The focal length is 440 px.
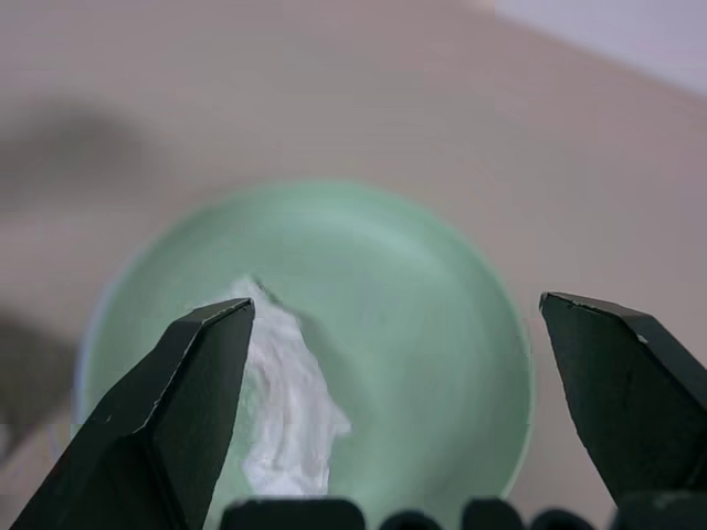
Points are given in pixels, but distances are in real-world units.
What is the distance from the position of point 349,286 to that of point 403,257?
0.119 ft

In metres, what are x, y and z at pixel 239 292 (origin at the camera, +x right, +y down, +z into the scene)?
(-0.051, 0.013, 0.206)

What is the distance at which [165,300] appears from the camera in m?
0.196

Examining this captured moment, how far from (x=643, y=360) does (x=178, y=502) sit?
0.249ft

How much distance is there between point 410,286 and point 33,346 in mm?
174

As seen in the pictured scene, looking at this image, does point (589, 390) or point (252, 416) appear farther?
point (252, 416)

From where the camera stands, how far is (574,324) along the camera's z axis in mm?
88

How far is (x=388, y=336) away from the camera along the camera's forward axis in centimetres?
21.4

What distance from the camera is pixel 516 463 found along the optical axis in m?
0.178

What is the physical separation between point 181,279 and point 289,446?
3.62 inches

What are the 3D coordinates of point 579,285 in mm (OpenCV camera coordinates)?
(144, 13, 266)

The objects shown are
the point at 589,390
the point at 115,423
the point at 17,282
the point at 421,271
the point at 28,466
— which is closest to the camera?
the point at 115,423

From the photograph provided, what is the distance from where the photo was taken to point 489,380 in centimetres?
20.7

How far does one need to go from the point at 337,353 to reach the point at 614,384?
139mm

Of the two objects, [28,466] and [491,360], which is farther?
[491,360]

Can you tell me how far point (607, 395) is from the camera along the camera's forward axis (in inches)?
3.06

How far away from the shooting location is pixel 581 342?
86 millimetres

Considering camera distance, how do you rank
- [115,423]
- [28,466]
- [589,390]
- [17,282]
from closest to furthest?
[115,423], [589,390], [28,466], [17,282]

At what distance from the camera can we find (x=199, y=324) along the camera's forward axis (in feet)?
0.255

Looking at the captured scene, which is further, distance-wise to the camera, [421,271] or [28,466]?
[421,271]

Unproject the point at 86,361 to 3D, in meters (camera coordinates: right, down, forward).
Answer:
(-0.107, 0.040, 0.176)

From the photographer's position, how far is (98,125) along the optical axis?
25.9 cm

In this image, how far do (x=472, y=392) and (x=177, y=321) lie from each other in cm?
16.1
